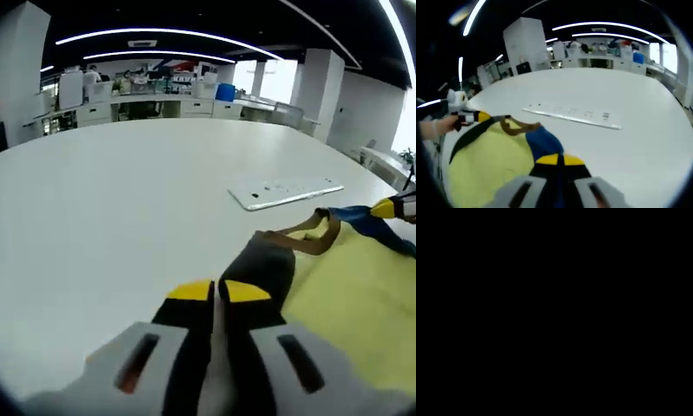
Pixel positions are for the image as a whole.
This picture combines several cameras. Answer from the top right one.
Is the white strip located at 574,117 at a shallower depth than pixel 521,64? -> yes
For my depth test, please say which of pixel 582,103 and the yellow panel located at 489,160 is the farther object. -> pixel 582,103
I'd like the distance from the camera to pixel 499,155. (Unit: millimetres) -> 154 mm
Please estimate how far the yellow panel located at 489,160 lies from the white strip located at 574,117. (Unit: millimetres) -> 237 mm
So which is further, pixel 485,99 or pixel 520,107? -> pixel 485,99
